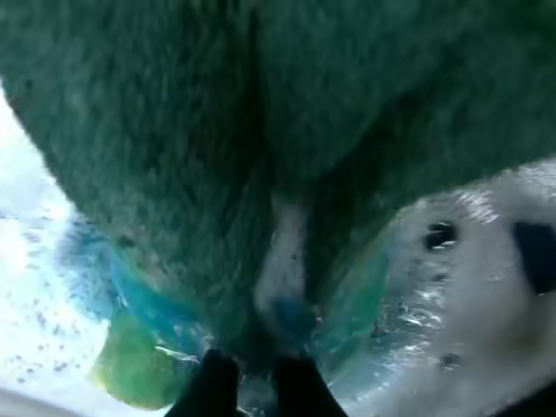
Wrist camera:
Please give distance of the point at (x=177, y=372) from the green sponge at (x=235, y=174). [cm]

5.4 centimeters

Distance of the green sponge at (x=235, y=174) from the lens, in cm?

7.2 centimeters

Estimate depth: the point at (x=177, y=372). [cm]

9.2 centimeters

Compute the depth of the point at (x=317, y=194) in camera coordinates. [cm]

7.6 centimeters

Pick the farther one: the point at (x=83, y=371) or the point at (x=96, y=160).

The point at (x=83, y=371)

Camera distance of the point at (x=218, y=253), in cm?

7.7 centimeters

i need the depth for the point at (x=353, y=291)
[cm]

8.5 centimeters

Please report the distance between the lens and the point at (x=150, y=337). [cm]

9.1 centimeters

